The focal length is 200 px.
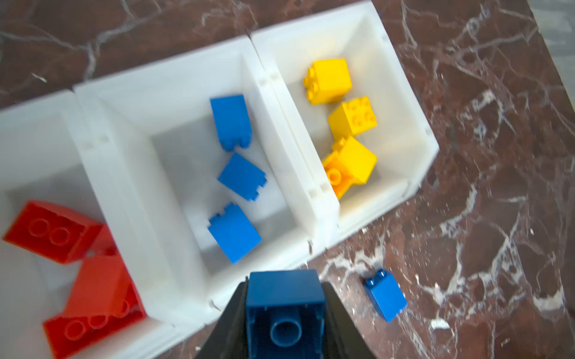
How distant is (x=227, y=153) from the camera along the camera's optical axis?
0.216 m

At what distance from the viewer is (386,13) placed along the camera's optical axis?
0.943 feet

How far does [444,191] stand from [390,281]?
0.468ft

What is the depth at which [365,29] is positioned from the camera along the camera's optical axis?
0.189 meters

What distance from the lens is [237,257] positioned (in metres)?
0.177

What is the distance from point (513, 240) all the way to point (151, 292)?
44.0 cm

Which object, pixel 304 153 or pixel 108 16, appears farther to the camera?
pixel 108 16

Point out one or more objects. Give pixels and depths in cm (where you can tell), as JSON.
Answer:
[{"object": "blue lego", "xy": [284, 298], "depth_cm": 7.9}, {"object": "red container", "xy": [37, 148]}]

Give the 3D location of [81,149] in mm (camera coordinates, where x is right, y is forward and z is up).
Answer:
(-126, 124, 17)

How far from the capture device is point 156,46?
0.710 ft

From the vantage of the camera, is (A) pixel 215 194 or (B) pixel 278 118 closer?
(B) pixel 278 118

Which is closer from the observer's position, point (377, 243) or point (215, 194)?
point (215, 194)

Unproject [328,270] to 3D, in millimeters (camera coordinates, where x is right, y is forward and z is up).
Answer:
(48, 227, -97)

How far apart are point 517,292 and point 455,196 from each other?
0.153 m

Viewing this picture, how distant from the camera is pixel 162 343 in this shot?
157mm

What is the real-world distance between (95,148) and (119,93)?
0.121 feet

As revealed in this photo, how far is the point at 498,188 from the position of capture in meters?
0.293

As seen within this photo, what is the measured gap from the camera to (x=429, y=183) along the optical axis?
26.9cm
